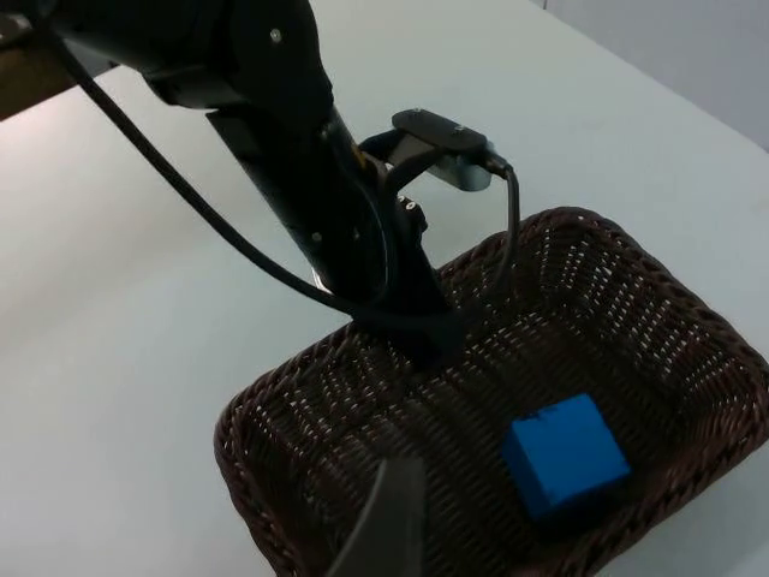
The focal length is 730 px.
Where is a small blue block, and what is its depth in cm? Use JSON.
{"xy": [561, 453], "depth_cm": 40.7}
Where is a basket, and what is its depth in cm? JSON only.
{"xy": [591, 317], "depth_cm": 51.3}
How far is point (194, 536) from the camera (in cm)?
46.0
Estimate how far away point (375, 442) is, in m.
0.475
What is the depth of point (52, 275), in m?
0.584
